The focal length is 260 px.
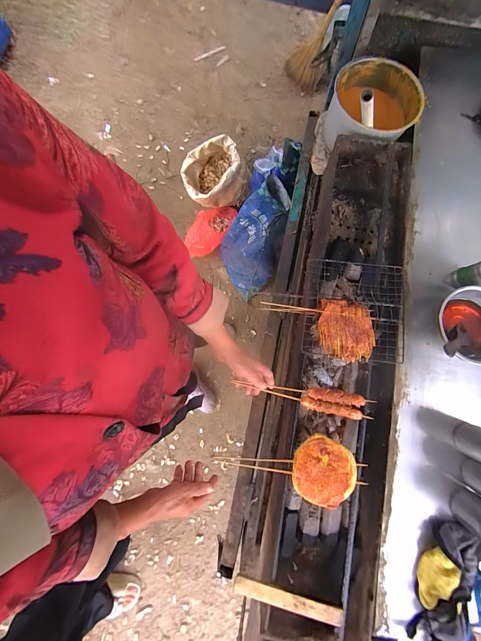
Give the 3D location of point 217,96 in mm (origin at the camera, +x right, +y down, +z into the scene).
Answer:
(-115, -1263, 1359)

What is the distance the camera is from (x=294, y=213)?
868mm

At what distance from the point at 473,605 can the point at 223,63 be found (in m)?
2.16

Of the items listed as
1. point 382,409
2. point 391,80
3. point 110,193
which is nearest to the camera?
point 110,193

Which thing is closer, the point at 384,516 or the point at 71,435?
the point at 71,435

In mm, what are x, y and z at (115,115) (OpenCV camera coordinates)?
(-667, -1132, 1375)

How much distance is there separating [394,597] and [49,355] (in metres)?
0.76

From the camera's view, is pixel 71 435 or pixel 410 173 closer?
pixel 71 435

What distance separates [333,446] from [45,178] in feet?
1.88

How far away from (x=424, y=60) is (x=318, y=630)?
1.31m

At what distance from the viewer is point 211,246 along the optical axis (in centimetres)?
124.0

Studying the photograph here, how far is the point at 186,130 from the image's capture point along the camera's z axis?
1.40 metres

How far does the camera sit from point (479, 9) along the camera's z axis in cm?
45.3

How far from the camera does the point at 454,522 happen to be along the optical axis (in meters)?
0.54

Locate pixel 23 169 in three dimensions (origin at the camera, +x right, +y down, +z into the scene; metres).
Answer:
(-0.121, -0.088, 0.150)

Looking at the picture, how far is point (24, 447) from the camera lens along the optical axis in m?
0.20

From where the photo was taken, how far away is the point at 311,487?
1.722ft

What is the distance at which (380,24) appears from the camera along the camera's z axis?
23.38 inches

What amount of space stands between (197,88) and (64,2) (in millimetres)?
827

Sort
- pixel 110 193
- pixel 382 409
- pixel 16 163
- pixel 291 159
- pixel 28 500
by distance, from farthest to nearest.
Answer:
1. pixel 291 159
2. pixel 382 409
3. pixel 110 193
4. pixel 28 500
5. pixel 16 163

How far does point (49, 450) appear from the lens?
21.6 centimetres

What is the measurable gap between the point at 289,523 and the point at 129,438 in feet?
1.56
